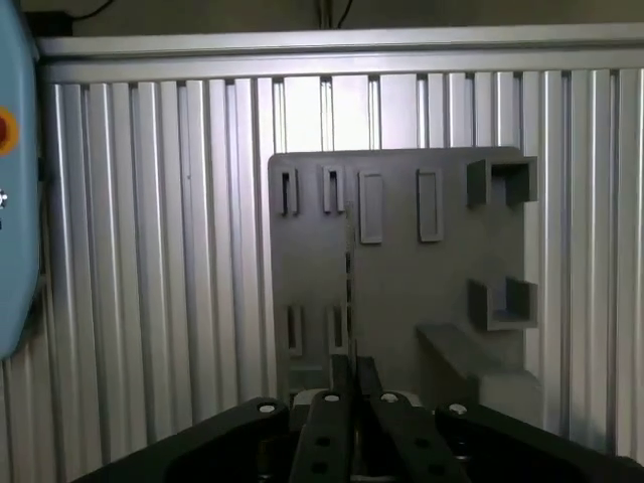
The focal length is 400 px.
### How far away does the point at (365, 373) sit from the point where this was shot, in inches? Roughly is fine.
5 inches

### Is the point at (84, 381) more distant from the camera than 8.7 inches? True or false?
true

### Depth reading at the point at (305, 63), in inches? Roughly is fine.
13 inches

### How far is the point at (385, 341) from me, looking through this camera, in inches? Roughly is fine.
13 inches

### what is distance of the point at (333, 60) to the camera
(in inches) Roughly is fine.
13 inches

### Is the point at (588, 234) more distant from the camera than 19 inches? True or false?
false

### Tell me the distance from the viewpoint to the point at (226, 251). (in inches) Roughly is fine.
13 inches

